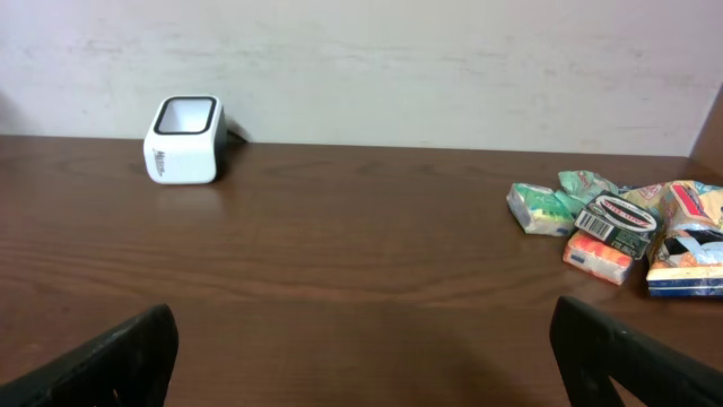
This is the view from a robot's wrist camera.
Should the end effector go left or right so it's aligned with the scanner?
Left
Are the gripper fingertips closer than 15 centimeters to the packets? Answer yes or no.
No
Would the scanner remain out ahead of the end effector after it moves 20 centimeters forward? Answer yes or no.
Yes
